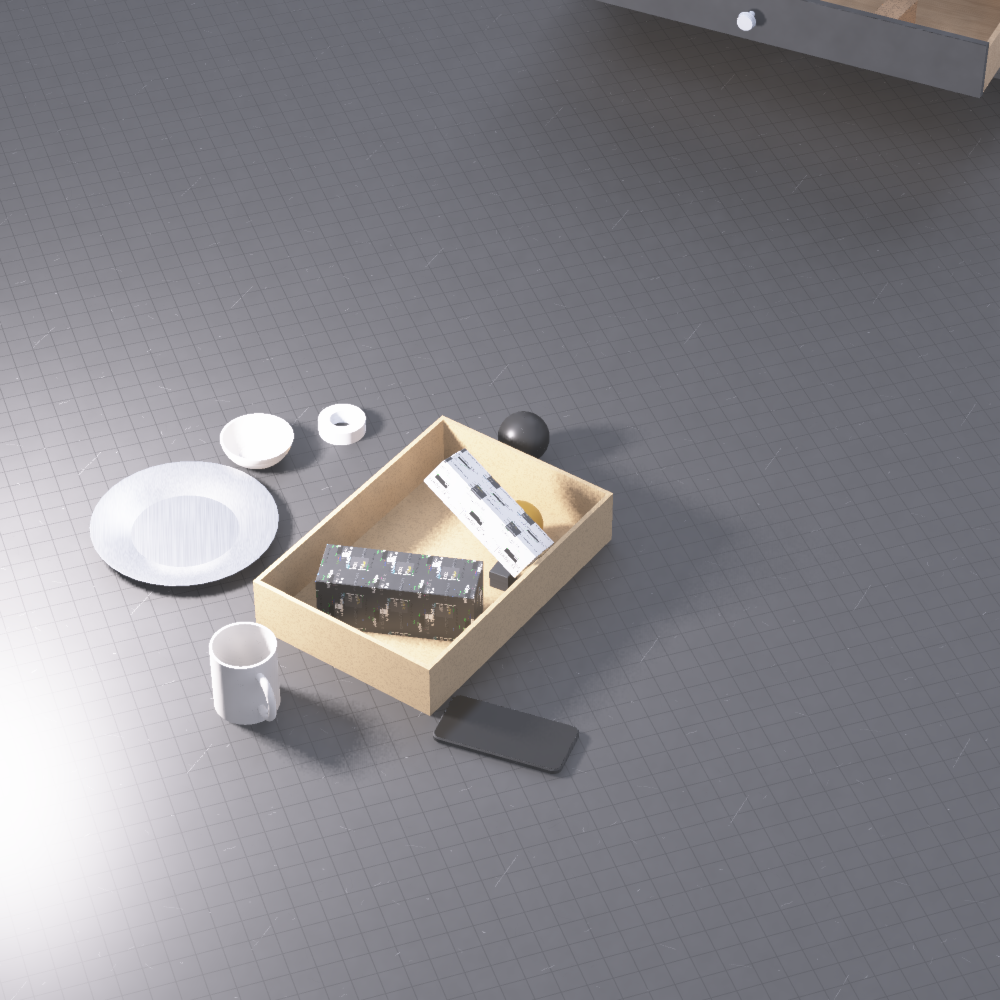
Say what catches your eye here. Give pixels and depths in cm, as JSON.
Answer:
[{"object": "bowl", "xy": [256, 440], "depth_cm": 382.6}, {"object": "ball", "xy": [525, 433], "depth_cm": 375.5}]

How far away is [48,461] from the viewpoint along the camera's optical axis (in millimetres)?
3804

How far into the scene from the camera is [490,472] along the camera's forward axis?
3.75m

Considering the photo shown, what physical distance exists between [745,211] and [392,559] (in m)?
0.95

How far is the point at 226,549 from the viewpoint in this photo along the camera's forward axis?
3.67m

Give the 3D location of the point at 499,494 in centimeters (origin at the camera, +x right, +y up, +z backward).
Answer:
(-0.1, 0.7, -359.8)

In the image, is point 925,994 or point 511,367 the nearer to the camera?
point 925,994

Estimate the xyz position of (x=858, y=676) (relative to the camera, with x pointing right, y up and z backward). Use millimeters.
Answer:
(424, -209, -3508)

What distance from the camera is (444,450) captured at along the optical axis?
3.78 meters

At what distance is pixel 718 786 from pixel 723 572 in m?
0.36

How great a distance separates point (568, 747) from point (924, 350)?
2.932ft

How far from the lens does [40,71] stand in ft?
14.74

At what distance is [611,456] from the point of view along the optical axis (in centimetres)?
381.1

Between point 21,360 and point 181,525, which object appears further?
point 21,360

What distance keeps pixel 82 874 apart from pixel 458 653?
50.8 centimetres

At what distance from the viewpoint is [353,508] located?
11.961ft

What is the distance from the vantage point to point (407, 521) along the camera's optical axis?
3.71m

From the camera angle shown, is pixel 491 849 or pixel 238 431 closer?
pixel 491 849
